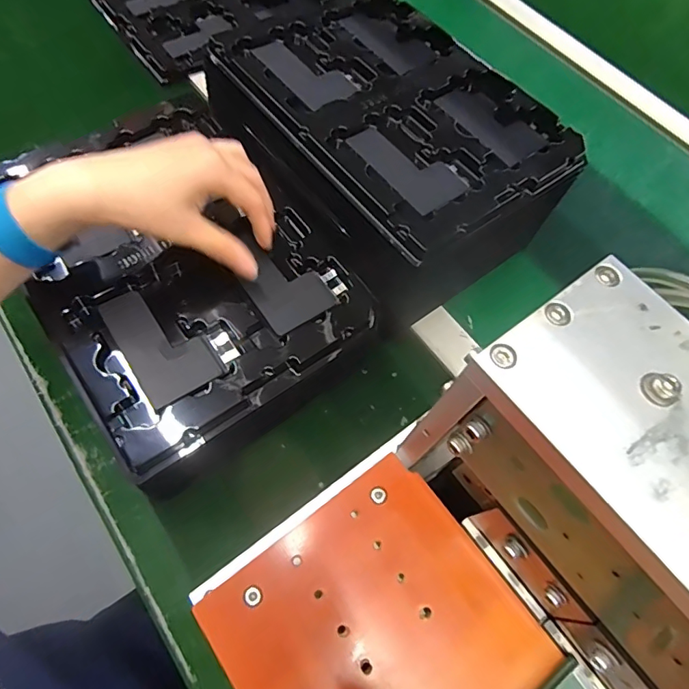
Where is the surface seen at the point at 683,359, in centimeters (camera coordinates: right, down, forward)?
(12.2, 0.5, 18.2)

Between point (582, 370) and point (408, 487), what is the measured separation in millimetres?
138

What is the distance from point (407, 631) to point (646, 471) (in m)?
0.155

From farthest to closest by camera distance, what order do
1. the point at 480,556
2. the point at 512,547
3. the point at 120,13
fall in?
the point at 120,13 → the point at 480,556 → the point at 512,547

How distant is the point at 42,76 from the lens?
24.74 inches

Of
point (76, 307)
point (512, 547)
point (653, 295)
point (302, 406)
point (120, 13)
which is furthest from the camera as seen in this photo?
point (120, 13)

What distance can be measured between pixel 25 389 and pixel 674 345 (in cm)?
135.7

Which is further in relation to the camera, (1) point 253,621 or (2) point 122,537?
(2) point 122,537

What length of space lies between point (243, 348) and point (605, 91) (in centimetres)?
64.3

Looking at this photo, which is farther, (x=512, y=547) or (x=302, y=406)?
(x=302, y=406)

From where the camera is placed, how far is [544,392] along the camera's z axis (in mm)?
173

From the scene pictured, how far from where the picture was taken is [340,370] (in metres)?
0.432

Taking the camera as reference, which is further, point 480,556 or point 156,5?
point 156,5

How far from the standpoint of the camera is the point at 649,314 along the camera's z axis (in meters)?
0.190

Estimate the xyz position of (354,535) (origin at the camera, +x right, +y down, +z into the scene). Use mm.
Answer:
(5, 106, 274)

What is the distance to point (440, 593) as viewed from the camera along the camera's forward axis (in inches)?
10.40

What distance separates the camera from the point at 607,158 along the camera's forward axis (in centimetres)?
58.7

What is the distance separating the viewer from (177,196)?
30.2cm

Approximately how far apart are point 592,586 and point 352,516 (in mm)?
122

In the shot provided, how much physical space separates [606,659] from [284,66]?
1.531ft

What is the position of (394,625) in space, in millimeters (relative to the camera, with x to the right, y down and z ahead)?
(25, 144, 256)

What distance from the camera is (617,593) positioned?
0.189 m

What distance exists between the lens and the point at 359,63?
43.6cm
